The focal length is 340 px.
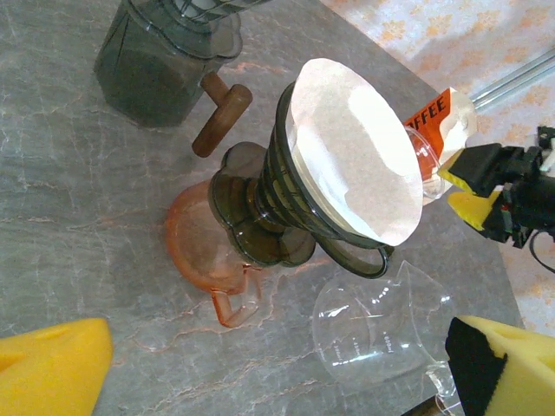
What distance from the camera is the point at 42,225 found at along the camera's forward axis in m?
0.235

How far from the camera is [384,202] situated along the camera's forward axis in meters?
0.185

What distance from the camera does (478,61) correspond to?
0.785 metres

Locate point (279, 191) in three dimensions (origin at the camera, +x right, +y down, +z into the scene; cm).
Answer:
(0.3, -0.9, 18.0)

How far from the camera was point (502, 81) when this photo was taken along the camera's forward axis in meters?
0.837

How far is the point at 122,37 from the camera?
251 mm

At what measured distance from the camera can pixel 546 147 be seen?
369 millimetres

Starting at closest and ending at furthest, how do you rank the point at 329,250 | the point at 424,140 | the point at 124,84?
1. the point at 329,250
2. the point at 124,84
3. the point at 424,140

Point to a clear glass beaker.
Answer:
(381, 334)

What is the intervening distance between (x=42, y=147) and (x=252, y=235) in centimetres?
17.4

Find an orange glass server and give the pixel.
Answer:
(204, 251)

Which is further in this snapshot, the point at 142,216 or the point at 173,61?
the point at 142,216

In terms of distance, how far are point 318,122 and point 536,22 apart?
0.829m

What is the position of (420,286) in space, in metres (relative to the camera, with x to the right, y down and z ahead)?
(0.212, 0.112, 0.490)

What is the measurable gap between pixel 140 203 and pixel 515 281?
2.642 feet

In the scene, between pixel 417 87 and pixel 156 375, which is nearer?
pixel 156 375

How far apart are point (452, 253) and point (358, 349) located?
31.3cm

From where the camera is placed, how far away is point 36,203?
0.780 feet

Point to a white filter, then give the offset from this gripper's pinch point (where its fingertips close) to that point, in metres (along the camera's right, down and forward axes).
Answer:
[356, 164], offset (0.043, -0.058, 0.085)

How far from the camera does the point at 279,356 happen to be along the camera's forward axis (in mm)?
311
